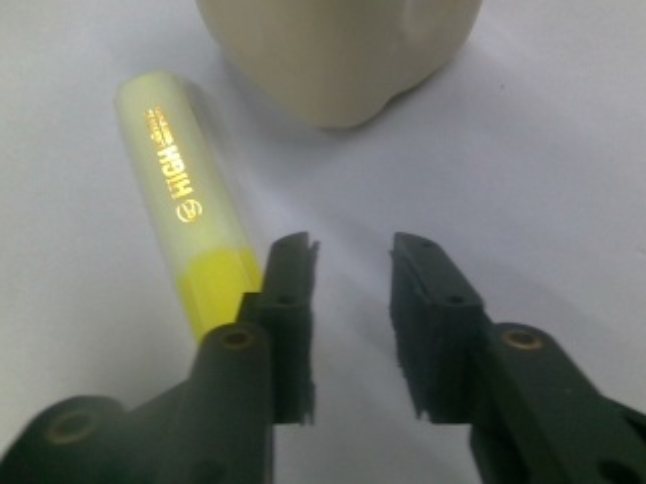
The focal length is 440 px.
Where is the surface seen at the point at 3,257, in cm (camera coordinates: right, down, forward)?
(-10.9, 0.5, 14.5)

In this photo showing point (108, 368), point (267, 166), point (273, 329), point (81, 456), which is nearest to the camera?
point (81, 456)

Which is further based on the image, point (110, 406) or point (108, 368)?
point (108, 368)

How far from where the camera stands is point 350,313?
131 millimetres

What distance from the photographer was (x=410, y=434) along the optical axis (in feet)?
0.39

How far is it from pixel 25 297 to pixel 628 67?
0.23 metres

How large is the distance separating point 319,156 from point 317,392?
79 millimetres

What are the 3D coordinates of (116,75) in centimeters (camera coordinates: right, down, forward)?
(-8.4, -6.7, 17.4)

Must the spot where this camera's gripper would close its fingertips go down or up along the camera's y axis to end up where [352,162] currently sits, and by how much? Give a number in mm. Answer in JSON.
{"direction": "up", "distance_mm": 34}

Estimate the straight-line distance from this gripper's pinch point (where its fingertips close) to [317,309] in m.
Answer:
0.03

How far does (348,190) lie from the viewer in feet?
0.48

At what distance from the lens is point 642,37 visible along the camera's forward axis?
16.8cm

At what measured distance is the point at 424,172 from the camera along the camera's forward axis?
0.490 ft

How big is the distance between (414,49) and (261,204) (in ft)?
0.22

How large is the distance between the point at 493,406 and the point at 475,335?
0.47 inches

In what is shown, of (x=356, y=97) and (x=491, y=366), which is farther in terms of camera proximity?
(x=356, y=97)

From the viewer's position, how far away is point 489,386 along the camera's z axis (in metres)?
0.07

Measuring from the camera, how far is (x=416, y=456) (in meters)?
0.12

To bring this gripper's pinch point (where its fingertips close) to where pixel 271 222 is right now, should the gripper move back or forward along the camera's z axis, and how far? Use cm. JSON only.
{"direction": "forward", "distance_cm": 3.2}

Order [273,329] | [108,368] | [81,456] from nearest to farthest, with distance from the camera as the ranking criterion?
[81,456] < [273,329] < [108,368]

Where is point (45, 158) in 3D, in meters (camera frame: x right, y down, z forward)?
(-0.104, -0.031, 0.160)

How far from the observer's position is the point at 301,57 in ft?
0.40

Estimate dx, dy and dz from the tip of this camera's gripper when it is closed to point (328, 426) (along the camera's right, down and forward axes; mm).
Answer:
(-5, 44, 7)

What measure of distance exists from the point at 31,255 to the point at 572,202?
0.18 m

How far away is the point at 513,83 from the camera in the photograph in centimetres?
16.2

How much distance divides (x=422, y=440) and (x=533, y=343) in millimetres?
60
